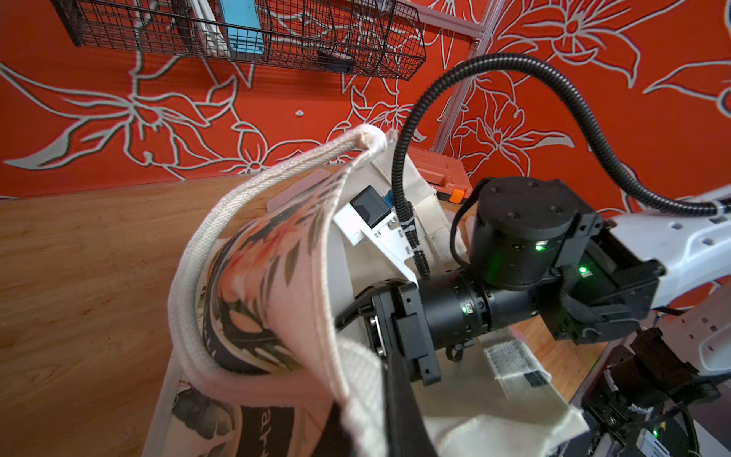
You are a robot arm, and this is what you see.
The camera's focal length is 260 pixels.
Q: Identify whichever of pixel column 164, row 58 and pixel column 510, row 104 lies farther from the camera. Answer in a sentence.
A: Looking at pixel column 164, row 58 and pixel column 510, row 104, the one further back is pixel column 510, row 104.
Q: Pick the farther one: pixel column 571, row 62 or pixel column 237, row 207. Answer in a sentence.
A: Ranking pixel column 571, row 62 and pixel column 237, row 207 by depth, the farther comes out as pixel column 571, row 62.
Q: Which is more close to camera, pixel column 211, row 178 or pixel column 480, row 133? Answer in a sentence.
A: Of pixel column 211, row 178 and pixel column 480, row 133, nearest the camera position is pixel column 211, row 178.
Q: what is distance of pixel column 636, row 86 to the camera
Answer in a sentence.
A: Pixel column 636, row 86 lies at roughly 55.1 centimetres from the camera.
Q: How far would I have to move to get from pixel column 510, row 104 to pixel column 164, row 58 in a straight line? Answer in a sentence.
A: A string stretched from pixel column 510, row 104 to pixel column 164, row 58 would measure 85.8 centimetres.
